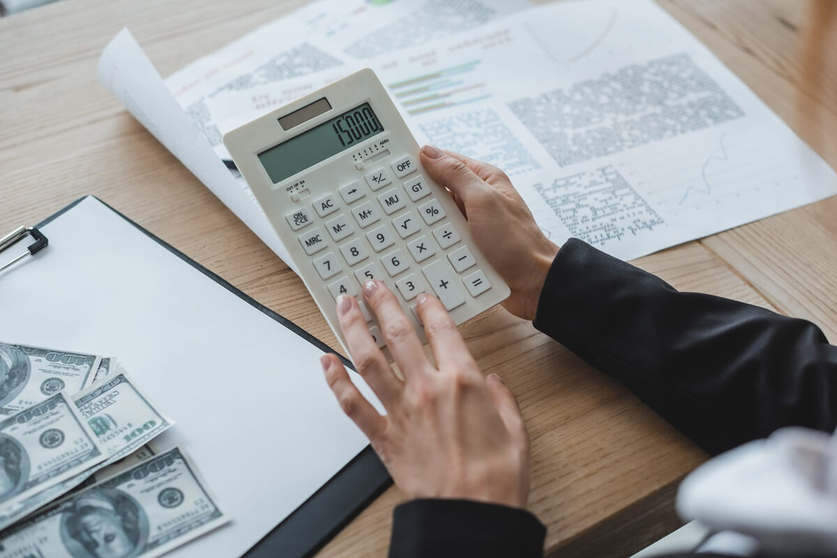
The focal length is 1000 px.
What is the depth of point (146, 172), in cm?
72.5
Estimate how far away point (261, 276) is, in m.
0.657
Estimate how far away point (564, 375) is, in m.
0.610
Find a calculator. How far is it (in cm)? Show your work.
Position in the image: (361, 204)
Edges: (273, 111), (469, 317)
Size in pixels = √((469 - 273)² + (317 - 111)²) = 284 px
Actual size ≈ 17.1 cm
Distance from the camera = focal length · actual size / size in pixels = 1000 · 17.1 / 284 = 60.2 cm
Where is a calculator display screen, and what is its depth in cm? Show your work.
Position in the image: (319, 143)
Edges: (264, 168), (376, 116)
Size in pixels = √((376 - 264)² + (168 - 116)²) = 123 px
Actual size ≈ 7.5 cm
Distance from the camera = focal length · actual size / size in pixels = 1000 · 7.5 / 123 = 61.0 cm
